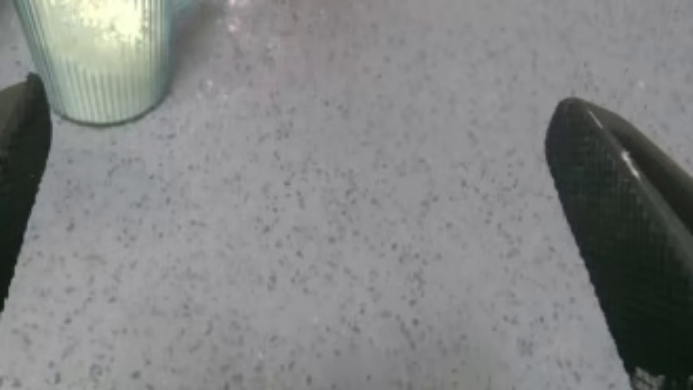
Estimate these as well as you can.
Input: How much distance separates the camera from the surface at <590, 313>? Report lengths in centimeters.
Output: Somewhere near 32.6 cm.
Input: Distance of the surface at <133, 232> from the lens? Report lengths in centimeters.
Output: The surface at <133, 232> sits about 31.4 cm away.
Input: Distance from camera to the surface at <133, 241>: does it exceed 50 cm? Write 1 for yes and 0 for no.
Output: 0
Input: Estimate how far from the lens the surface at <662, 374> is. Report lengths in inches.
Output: Depth: 3.7 in.
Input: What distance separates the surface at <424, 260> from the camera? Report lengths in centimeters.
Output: 33.0 cm or so.
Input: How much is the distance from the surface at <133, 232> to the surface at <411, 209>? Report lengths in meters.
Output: approx 0.136 m
